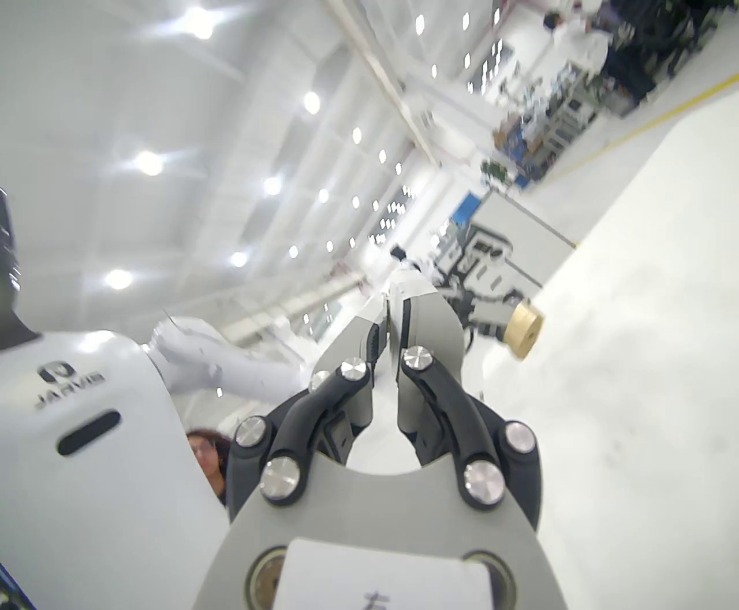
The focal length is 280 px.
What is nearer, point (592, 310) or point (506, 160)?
point (592, 310)

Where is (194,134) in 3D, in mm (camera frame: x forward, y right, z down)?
(2695, -1808, -1603)

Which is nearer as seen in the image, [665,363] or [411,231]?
[665,363]

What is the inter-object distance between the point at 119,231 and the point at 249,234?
1675 millimetres

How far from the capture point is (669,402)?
0.207 meters

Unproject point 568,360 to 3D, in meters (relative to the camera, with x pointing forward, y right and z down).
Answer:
(0.356, 0.260, 0.090)

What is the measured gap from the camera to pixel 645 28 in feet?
7.786

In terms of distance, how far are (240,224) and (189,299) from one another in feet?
4.418

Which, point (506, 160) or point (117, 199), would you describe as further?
point (506, 160)

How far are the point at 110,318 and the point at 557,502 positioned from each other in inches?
171.54

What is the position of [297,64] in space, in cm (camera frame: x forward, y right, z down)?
(302.1, -85.6, -259.5)

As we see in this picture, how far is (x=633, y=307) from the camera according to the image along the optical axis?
31.1 centimetres

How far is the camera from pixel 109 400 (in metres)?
0.309

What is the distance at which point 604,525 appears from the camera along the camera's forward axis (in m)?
0.190

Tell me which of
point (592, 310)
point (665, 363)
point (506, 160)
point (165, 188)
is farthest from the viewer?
point (506, 160)

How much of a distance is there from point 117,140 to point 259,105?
1477mm

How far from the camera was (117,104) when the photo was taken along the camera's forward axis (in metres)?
2.023

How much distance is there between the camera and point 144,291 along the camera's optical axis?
3303mm

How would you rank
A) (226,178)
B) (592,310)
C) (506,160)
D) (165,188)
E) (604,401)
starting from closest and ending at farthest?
1. (604,401)
2. (592,310)
3. (165,188)
4. (226,178)
5. (506,160)

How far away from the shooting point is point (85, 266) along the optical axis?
2.571 metres

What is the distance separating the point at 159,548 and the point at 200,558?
50 mm

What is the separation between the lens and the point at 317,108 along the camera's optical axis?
371.3 cm

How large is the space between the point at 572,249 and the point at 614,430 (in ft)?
7.225
